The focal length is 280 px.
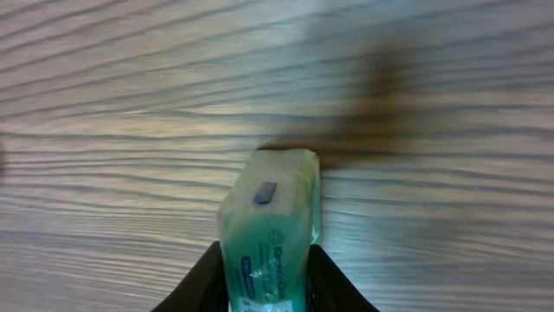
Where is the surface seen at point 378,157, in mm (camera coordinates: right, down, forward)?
(42, 1, 113)

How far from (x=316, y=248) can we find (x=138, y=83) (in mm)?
105

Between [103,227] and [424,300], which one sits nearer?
[424,300]

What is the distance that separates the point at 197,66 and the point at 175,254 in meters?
0.105

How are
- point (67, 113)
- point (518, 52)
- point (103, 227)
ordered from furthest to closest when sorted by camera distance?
point (103, 227), point (67, 113), point (518, 52)

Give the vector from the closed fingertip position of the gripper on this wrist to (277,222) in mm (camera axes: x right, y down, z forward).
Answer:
(1, -17, -20)

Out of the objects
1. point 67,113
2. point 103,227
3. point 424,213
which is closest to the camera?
point 424,213

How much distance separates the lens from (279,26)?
4.13 inches

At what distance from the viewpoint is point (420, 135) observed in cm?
10.6

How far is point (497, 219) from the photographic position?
4.33 inches

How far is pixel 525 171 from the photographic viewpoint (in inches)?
4.00

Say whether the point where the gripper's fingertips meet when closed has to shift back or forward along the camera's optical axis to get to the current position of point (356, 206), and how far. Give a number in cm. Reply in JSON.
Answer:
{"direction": "forward", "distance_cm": 2.8}

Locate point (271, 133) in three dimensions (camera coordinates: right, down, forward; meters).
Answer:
(-0.001, -0.009, 0.120)

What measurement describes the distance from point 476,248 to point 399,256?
0.030 metres

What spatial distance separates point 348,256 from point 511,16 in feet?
0.358

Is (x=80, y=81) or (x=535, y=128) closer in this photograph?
(x=535, y=128)

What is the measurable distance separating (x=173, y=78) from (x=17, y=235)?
0.556ft

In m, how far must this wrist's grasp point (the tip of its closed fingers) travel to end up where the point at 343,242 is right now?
0.048

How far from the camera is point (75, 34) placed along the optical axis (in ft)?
0.414

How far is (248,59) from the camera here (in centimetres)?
11.2

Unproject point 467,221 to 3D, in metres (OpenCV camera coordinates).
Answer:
(0.078, 0.027, 0.113)

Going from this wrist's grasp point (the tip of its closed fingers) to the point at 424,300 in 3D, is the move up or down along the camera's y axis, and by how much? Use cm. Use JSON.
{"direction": "down", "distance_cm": 3.3}

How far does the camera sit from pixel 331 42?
0.336ft

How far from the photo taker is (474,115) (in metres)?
0.099

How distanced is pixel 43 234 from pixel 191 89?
0.152m

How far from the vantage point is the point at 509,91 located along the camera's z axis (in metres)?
0.095

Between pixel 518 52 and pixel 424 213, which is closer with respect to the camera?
pixel 518 52
